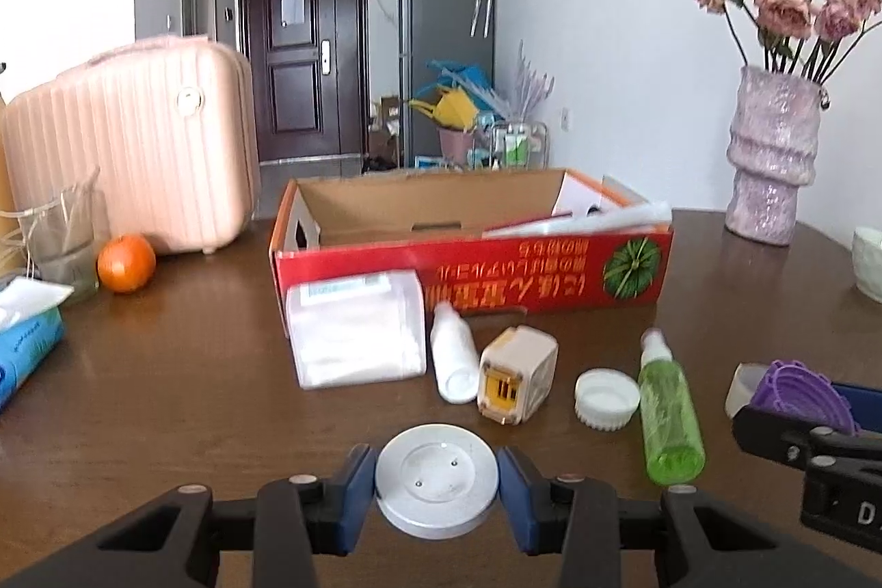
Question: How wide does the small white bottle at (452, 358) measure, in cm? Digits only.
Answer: 2.7

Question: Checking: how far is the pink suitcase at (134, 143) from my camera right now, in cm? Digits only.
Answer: 43.9

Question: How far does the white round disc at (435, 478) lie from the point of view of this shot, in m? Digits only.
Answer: 0.144

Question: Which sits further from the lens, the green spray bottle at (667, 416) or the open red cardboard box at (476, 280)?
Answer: open red cardboard box

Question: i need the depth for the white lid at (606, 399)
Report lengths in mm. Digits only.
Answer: 291

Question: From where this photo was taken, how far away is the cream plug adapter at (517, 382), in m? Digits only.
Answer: 0.281

